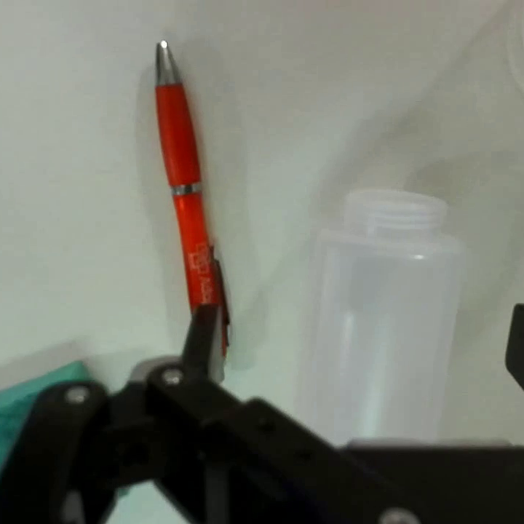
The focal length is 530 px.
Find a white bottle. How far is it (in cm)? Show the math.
Pixel: (385, 321)
Edges: (311, 311), (454, 327)
Span in the image = √((454 - 311)² + (327 - 311)²) = 144 px
Actual span ≈ 6.1 cm
Distance from the camera = focal length × actual span / span in the image = 530 × 6.1 / 144 = 22.5 cm
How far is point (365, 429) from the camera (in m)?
0.229
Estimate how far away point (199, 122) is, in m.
0.212
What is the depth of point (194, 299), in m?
0.217
